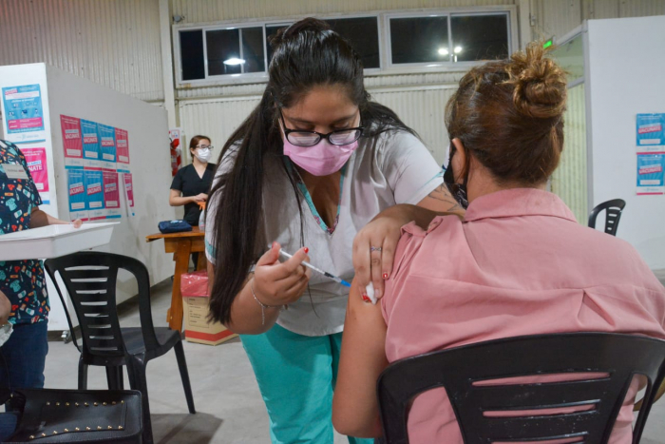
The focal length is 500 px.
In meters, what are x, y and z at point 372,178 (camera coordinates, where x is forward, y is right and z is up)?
(1.17, 0.09, 0.10)

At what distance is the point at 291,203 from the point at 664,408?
7.39ft

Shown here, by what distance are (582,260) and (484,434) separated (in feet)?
0.94

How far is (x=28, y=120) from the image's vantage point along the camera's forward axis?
11.4 feet

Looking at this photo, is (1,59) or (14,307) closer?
(14,307)

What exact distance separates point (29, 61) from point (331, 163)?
761cm

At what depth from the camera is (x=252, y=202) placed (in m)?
1.06

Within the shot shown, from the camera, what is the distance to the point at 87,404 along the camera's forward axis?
1319mm

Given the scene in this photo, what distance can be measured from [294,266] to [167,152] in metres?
5.27

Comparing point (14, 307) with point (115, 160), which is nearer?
point (14, 307)

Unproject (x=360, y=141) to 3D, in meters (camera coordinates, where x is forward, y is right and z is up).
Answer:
(1.16, 0.07, 0.19)

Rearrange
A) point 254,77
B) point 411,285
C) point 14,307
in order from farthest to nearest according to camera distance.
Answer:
point 254,77 → point 14,307 → point 411,285

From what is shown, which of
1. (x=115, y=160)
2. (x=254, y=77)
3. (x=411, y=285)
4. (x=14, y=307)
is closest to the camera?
(x=411, y=285)

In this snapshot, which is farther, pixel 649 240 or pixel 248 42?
pixel 248 42

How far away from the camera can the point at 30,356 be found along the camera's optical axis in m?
1.71

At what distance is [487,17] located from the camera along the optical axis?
6766mm

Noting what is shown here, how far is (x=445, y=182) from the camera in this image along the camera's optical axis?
94 centimetres

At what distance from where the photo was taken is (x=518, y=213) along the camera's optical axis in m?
0.78

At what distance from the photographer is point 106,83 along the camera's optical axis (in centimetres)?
696

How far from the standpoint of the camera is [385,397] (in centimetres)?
76

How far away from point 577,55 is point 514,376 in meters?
5.12

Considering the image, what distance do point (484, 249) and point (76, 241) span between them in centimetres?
130

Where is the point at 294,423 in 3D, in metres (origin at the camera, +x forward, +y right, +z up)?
(1.19, -0.09, -0.48)
